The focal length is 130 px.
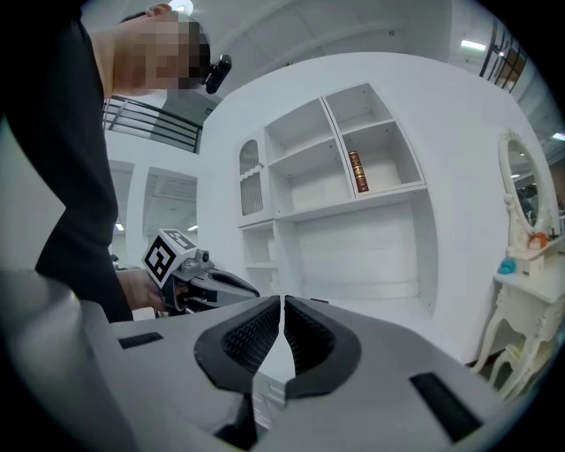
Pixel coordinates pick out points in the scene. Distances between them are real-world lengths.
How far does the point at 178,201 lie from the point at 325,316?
11.991ft

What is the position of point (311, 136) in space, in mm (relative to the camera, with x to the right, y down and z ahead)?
(186, -651, 824)

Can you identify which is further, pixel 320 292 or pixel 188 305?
pixel 320 292

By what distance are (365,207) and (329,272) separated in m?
0.425

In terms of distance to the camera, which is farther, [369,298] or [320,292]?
[320,292]

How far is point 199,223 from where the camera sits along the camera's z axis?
169.2 cm

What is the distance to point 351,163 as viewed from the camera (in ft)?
1.744

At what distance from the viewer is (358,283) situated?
26.24 inches

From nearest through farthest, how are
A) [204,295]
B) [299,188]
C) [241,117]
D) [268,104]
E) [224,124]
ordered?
[204,295] → [299,188] → [268,104] → [241,117] → [224,124]

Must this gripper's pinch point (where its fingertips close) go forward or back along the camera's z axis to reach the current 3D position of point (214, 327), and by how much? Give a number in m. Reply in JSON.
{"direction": "back", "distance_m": 0.049}

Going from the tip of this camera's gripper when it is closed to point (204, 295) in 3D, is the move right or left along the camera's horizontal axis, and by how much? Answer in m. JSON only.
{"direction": "left", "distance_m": 0.119}

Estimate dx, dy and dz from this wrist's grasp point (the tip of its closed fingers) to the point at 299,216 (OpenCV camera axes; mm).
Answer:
(86, -115, 601)

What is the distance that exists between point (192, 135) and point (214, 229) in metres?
2.081

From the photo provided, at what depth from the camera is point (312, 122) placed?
2.396ft

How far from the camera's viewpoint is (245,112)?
3.953 ft

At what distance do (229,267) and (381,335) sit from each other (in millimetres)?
1379

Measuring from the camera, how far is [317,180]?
32.08 inches

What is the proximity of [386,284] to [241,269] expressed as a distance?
1.091 meters

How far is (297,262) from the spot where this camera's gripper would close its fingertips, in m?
0.740

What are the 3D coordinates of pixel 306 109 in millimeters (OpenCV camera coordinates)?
(129, -706, 626)

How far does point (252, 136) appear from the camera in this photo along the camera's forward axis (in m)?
0.791

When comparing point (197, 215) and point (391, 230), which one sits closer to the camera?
point (391, 230)

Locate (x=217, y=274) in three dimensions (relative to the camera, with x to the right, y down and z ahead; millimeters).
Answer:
(-128, 87, 230)

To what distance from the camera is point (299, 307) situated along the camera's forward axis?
0.083 m

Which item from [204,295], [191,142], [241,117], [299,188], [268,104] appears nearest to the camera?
[204,295]

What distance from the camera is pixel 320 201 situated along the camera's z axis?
2.638 ft

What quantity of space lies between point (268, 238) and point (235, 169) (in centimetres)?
56.3
